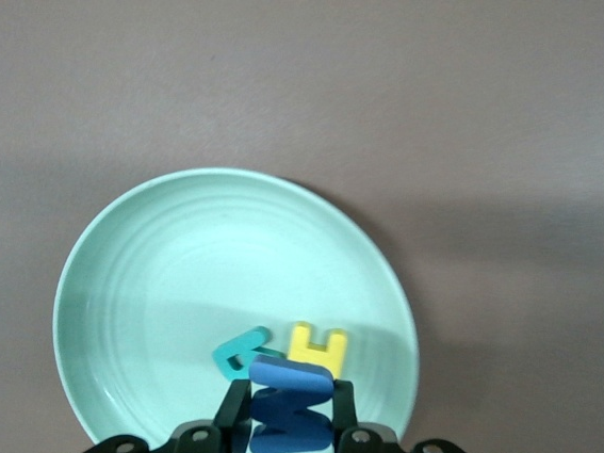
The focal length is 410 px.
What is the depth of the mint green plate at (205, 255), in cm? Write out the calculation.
Actual size ≈ 18.8 cm
Opposite edges: (55, 314), (405, 297)
Apparent size = √((405 − 55)² + (314 − 297)²) = 350 px
Depth = focal length × actual size ÷ apparent size = 410 × 18.8 ÷ 350 = 22.0 cm
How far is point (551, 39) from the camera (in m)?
0.193
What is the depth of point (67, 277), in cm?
22.1
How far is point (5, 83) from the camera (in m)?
0.232
